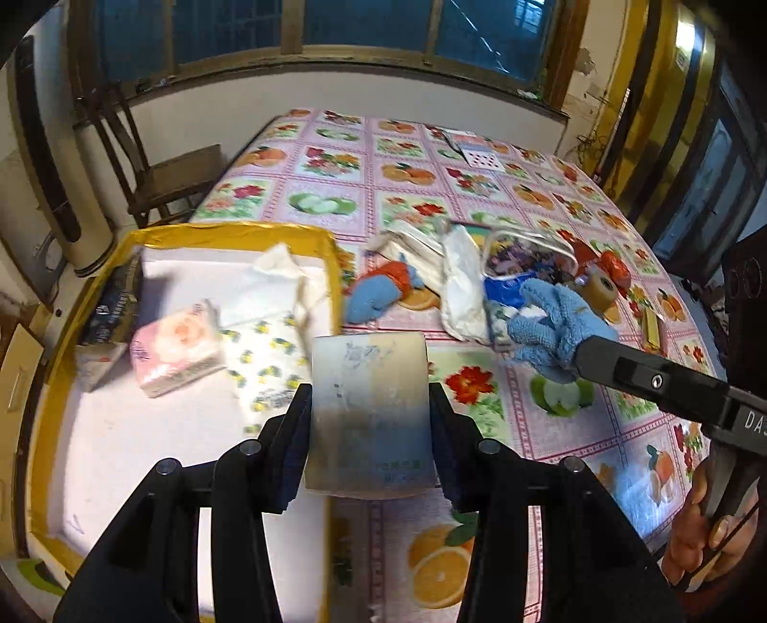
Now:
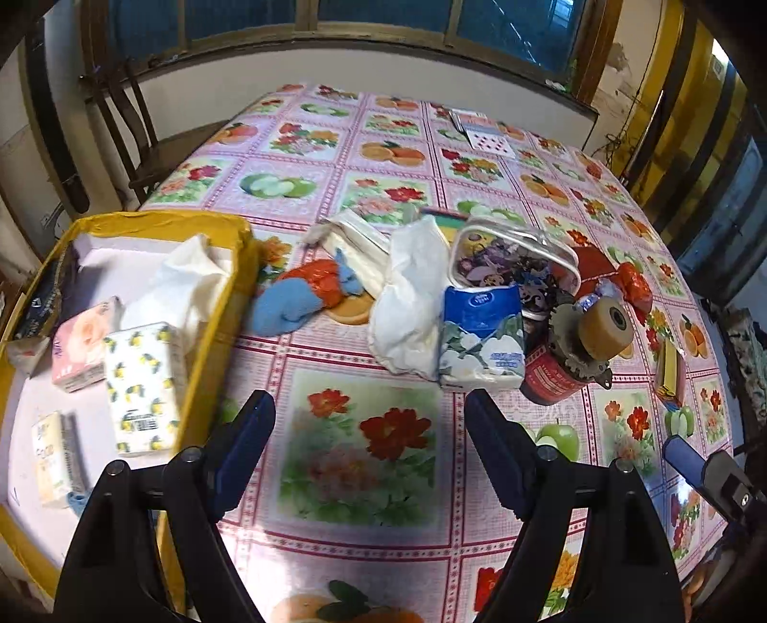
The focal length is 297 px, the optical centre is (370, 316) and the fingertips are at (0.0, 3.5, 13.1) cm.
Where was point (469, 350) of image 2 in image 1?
[511, 318]
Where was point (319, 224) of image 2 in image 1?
[379, 235]
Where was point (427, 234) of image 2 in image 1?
[463, 239]
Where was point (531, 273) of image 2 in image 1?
[542, 263]
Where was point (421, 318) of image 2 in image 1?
[475, 299]
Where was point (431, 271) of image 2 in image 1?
[471, 266]
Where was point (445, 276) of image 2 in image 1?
[479, 270]
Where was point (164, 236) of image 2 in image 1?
[237, 246]
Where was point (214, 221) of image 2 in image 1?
[294, 232]
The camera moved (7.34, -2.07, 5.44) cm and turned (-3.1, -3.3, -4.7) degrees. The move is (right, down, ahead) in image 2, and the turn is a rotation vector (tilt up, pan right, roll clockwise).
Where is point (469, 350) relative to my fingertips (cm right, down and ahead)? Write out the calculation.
Same point in image 1: (511, 318)
Lens distortion: too large to triangulate
Depth ~ 17.3 cm
Right of the camera ~ 6.0 cm
Down from the camera ~ 2.1 cm
From the fingertips = (right, down, depth) - fingertips = (6.0, 2.1, 17.3) - (0.0, 3.5, 13.1) = (6.0, -1.4, 4.2) cm
Would closing now pinch that exact spot? no
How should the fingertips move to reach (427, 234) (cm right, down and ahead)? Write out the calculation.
Same point in image 1: (463, 239)
Lens distortion: too large to triangulate
Depth ~ 21.4 cm
Right of the camera ~ 4.3 cm
Down from the camera ~ -6.2 cm
From the fingertips = (right, down, depth) - fingertips = (4.3, -6.2, 21.4) - (0.0, 3.5, 13.1) = (4.3, -9.7, 8.3) cm
Would closing now pinch that exact spot? no
